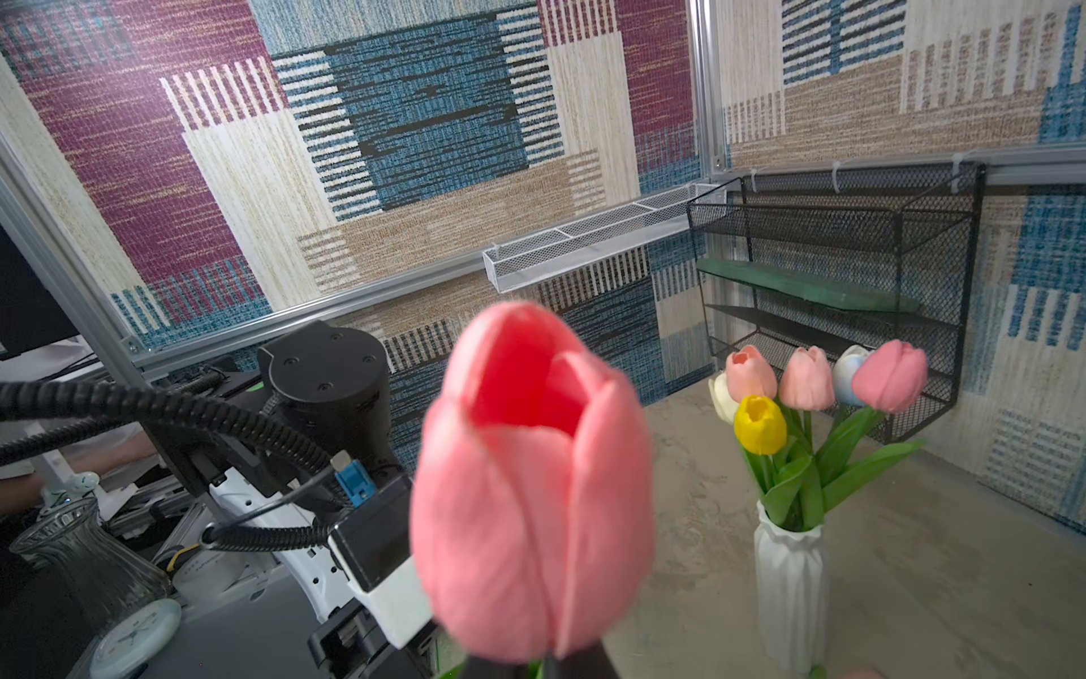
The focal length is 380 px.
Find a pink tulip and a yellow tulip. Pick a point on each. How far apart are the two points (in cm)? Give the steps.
Pink tulip: pixel (891, 375), depth ≈ 25.7 cm
Yellow tulip: pixel (759, 418), depth ≈ 27.0 cm
Gap in the image plane ≈ 8.7 cm
Depth gap = 27.0 − 25.7 = 1.3 cm
Distance = √(gap in the image plane² + depth gap²) = √(8.7² + 1.3²) = 8.8 cm
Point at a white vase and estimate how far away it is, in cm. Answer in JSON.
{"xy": [789, 555], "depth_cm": 33.7}
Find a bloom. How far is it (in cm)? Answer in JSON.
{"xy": [805, 380], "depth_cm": 28.2}
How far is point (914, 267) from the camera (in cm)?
50.0
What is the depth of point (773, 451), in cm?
27.1
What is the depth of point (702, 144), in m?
0.75
